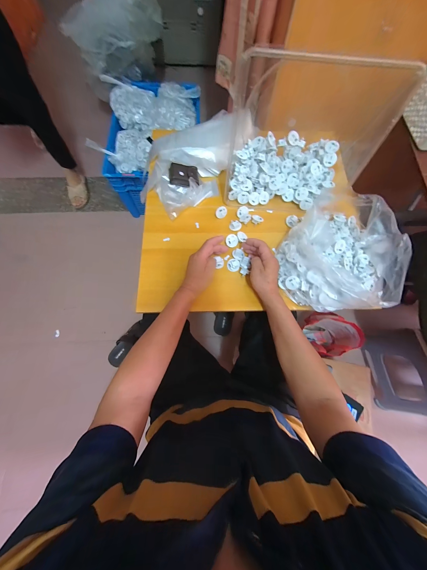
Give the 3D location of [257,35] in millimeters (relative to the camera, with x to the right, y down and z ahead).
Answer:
(127, -725, 597)

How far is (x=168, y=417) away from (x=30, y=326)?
0.955 meters

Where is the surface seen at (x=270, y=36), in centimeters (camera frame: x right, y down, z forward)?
(17.1, -73.8, 60.9)

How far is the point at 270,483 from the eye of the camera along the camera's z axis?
22.4 cm

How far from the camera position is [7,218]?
109.8 centimetres

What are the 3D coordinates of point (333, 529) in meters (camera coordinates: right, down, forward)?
(0.103, 0.209, 0.176)

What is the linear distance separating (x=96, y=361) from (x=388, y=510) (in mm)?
1209

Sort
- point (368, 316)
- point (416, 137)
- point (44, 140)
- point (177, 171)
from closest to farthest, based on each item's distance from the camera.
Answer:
1. point (177, 171)
2. point (416, 137)
3. point (44, 140)
4. point (368, 316)

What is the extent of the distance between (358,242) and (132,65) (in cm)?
140.3

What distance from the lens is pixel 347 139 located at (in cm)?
54.3

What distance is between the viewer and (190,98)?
95.9 cm

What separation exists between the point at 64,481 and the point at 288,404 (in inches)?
16.69

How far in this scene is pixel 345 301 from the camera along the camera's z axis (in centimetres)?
47.7

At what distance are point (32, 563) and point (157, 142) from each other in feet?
2.639

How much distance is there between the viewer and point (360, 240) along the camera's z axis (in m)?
0.504

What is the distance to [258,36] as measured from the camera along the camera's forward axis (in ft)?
1.966

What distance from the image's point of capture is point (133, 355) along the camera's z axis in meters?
0.377

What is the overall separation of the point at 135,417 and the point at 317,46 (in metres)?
1.203

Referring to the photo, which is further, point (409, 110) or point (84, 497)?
point (409, 110)

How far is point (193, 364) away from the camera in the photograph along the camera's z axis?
0.630 m

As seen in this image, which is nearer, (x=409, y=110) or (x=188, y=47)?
(x=409, y=110)

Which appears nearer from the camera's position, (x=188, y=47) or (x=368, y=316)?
(x=368, y=316)

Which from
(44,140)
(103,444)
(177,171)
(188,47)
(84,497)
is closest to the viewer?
(84,497)
